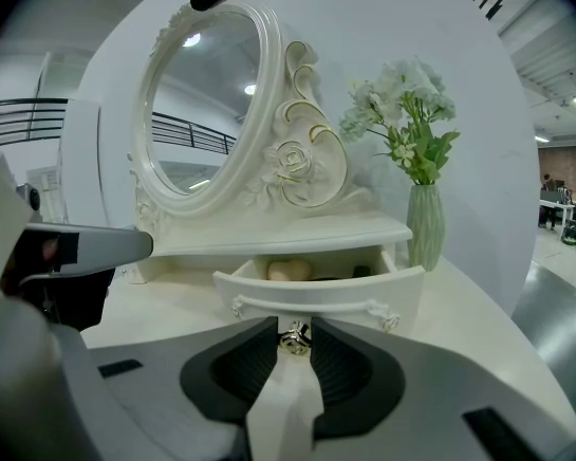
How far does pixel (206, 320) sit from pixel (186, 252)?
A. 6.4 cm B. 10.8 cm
B. 10.8 cm

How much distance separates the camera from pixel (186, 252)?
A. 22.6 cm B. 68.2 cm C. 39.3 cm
A. 22.6 cm

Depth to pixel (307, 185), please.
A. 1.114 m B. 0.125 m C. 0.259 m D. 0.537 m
C. 0.259 m

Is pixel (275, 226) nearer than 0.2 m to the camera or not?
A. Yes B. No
B. No

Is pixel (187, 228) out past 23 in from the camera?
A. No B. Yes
A. No

